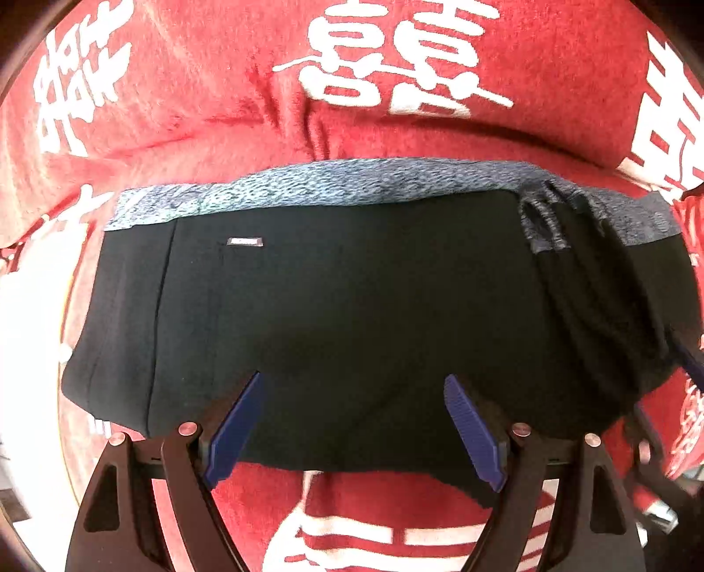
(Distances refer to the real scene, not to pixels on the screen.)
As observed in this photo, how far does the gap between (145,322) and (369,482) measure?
7.43 inches

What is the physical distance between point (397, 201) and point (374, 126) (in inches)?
2.93

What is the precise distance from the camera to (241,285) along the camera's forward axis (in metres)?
0.169

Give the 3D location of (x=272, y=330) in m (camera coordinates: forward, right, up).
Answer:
(0.161, -0.049, -0.020)

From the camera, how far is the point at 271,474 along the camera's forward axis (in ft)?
0.435

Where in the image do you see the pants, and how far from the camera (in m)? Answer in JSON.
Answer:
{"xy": [335, 317], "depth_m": 0.164}

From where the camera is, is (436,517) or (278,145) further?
(278,145)

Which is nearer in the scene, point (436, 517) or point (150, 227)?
point (436, 517)

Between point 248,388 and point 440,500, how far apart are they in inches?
5.36

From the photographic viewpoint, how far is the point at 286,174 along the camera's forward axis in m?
0.184

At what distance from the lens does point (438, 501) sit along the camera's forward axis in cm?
12.8

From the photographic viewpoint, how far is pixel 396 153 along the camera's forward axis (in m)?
0.201

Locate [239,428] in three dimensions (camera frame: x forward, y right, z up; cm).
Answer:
(7.8, -3.8, -4.4)

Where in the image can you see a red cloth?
(197, 97)

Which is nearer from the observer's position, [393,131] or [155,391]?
[155,391]

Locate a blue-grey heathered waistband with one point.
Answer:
(353, 180)

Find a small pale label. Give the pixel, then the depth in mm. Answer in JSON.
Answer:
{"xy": [245, 241], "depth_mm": 178}

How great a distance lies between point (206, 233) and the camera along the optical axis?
0.179m

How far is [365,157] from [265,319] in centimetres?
14.7

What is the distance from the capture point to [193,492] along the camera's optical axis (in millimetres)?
44

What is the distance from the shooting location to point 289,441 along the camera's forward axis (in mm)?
139
